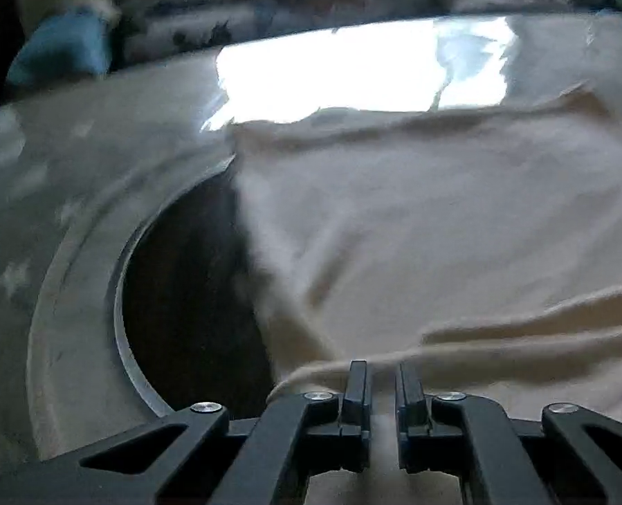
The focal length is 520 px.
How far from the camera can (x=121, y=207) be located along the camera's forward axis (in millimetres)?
300

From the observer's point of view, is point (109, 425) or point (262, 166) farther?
point (262, 166)

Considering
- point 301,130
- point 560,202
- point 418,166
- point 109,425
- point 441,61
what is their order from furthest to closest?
1. point 441,61
2. point 301,130
3. point 418,166
4. point 560,202
5. point 109,425

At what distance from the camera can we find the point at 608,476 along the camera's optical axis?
0.06 meters

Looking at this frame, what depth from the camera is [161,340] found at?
221 millimetres

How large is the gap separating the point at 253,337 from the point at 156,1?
1620 millimetres

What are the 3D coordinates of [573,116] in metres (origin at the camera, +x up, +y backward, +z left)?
(0.104, -0.344, -0.196)

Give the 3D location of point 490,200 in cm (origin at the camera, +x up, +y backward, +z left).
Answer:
(2.9, -27.6, -10.0)

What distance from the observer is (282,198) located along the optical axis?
287mm

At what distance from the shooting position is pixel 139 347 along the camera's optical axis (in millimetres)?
219

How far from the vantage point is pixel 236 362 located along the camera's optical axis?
0.21 m

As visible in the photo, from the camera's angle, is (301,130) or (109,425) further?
(301,130)

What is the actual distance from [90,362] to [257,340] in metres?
0.08

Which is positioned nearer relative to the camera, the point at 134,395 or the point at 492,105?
the point at 134,395

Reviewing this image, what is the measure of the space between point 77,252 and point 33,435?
0.381 feet

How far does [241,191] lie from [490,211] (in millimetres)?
138

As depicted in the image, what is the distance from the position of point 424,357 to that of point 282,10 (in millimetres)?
1641

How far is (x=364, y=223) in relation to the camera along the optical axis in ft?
0.88

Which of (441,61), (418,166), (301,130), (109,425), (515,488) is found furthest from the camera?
(441,61)

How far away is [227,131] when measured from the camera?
36.2 centimetres

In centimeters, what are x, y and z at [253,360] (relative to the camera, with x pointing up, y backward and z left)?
(-4.4, -21.0, 2.4)

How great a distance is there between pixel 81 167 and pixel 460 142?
0.27m

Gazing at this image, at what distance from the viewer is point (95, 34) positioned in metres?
1.24
